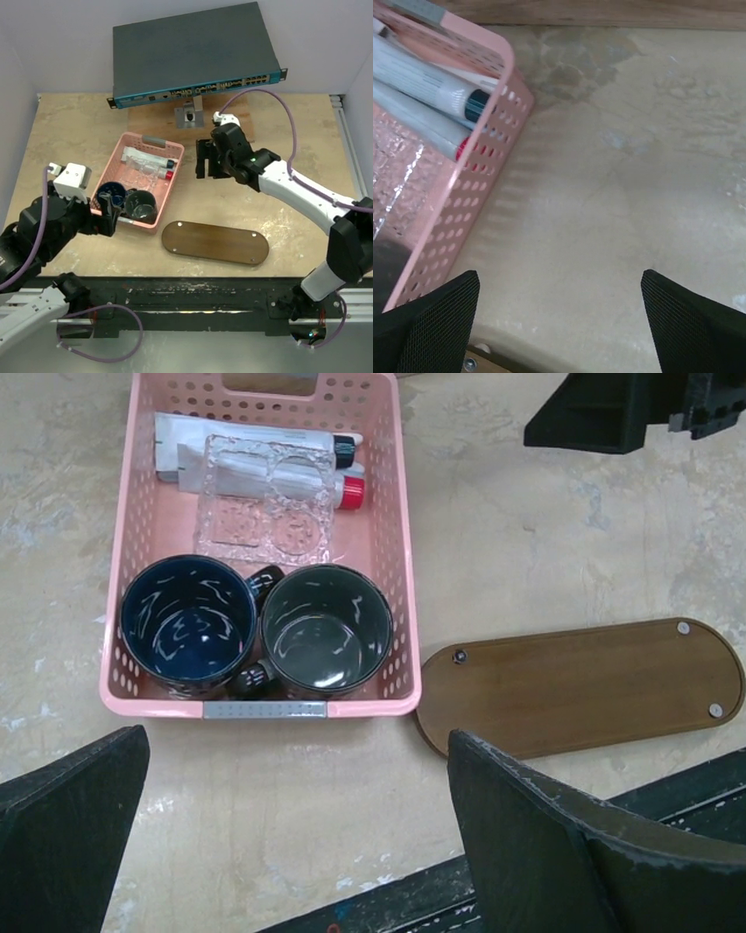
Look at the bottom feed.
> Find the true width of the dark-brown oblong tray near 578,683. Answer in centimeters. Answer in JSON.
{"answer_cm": 10.0}
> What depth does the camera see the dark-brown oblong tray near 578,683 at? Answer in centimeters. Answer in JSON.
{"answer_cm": 42.2}
